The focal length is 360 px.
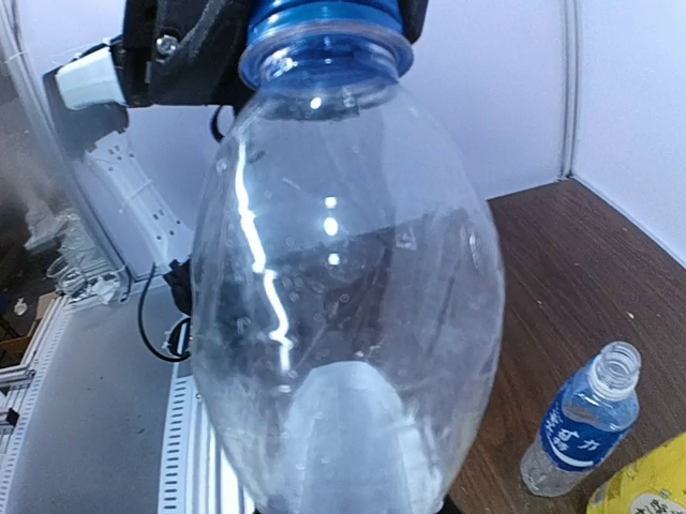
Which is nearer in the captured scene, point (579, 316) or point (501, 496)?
point (501, 496)

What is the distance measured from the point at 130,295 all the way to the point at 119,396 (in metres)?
0.257

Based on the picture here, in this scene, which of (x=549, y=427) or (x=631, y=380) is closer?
(x=631, y=380)

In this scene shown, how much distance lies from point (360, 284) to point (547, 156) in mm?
822

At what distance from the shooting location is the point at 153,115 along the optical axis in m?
0.518

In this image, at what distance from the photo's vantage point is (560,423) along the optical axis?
19.3 cm

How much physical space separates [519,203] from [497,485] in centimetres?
51.7

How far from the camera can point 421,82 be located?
22.70 inches

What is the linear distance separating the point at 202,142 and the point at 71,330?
483 millimetres

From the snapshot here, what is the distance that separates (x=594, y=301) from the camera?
0.432 m

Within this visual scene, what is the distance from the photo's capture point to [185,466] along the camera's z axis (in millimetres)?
360

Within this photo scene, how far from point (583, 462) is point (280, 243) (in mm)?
264

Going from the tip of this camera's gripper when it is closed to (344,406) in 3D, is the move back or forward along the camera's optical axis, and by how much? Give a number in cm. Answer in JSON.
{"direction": "back", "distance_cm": 3.9}

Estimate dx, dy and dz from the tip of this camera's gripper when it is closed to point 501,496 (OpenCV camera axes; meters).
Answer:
(0.148, 0.182, 0.188)

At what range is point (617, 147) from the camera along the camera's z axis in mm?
552

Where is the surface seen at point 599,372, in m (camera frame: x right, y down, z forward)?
(0.146, 0.068, 0.169)

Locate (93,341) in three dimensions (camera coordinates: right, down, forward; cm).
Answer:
(-48.4, 16.4, 56.3)

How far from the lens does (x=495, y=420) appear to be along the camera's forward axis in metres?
0.347

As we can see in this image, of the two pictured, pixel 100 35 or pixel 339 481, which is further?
pixel 100 35

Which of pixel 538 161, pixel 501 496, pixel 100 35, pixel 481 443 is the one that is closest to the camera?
pixel 501 496

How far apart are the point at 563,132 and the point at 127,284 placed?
997 millimetres

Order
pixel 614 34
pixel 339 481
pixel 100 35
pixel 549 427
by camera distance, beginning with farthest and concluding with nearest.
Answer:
1. pixel 614 34
2. pixel 100 35
3. pixel 549 427
4. pixel 339 481

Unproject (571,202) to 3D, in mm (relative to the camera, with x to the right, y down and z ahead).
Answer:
(439, -102, 618)

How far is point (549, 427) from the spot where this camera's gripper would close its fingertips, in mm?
196

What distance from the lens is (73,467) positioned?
0.358 m

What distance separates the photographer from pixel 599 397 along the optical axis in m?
0.169

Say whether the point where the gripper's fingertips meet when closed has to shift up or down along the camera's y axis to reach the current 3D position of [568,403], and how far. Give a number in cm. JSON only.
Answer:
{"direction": "down", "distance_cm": 4.0}
